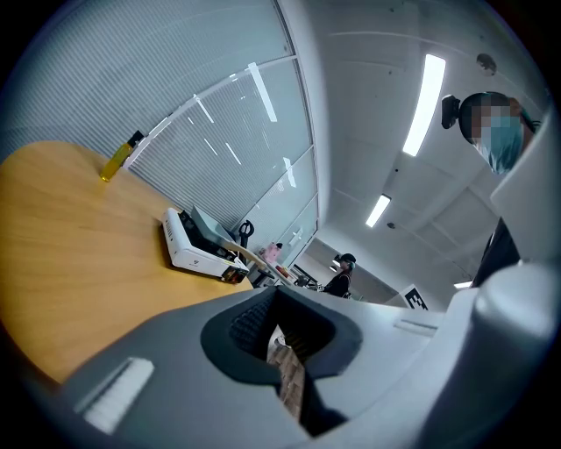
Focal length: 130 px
How far does the camera sit from the surface at <401, 242>, in m? Answer in JSON.
Answer: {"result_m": 2.85}
The surface at <371, 183> — depth, in m? Answer in JSON.
Answer: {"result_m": 2.57}
The surface at <181, 187> to the surface at <400, 194>, how far, in m? Answer in JSON.
Answer: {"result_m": 3.62}
Between the surface at <371, 183> and the surface at <370, 230>, what's the distance, in m? Answer in JSON.
Answer: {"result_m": 1.41}
In this image, which is closer: the surface at <400, 194> or the surface at <377, 275>? Answer in JSON.
Answer: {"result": "surface at <400, 194>"}
Using depth, how far is the surface at <401, 242> from the surface at <387, 140>, in m? Answer in JSON.
Answer: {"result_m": 2.66}
Which is the far one, the surface at <181, 187> or the surface at <370, 230>? Answer in JSON.
Answer: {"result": "surface at <370, 230>"}
